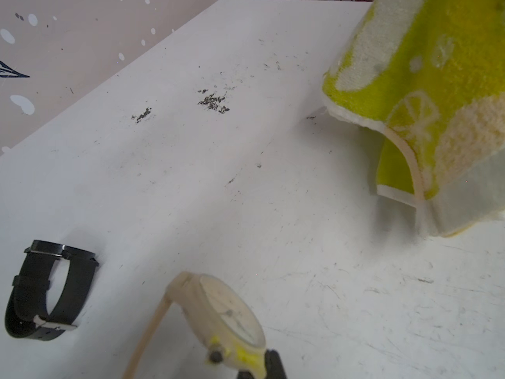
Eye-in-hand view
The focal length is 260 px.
Looking at the picture, what's the actual width of the black watch seen at (x=48, y=288)?
Answer: Roughly 5.3 centimeters.
what is distance of the black watch seen at (x=48, y=288) to the camera
Answer: Roughly 20.7 centimeters.
